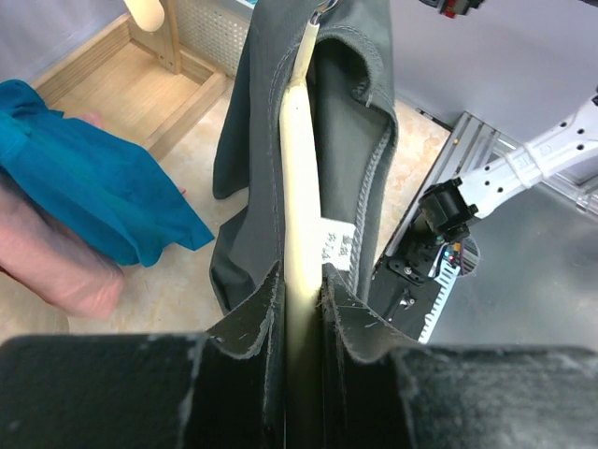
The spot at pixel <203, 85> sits 26 inches from the camera.
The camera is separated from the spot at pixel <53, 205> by 11 inches.
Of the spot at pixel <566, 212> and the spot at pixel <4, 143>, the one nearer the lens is the spot at pixel <4, 143>.
